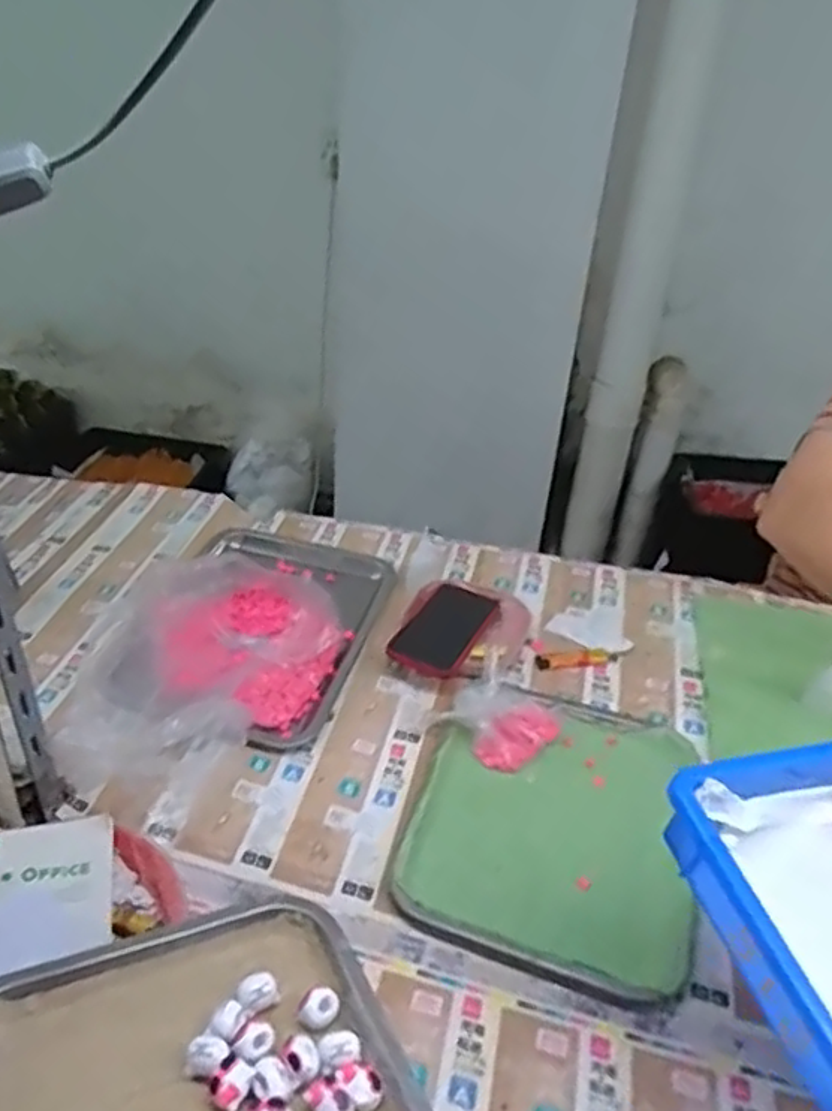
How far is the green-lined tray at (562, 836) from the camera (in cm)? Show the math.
Edges: (389, 893), (692, 895)
Actual size ≈ 27.7 cm
Apparent size = √((692 - 389)² + (895 - 893)²) = 303 px
Focal length ≈ 840 px
Distance from the camera = focal length · actual size / apparent size = 840 · 27.7 / 303 = 76.8 cm
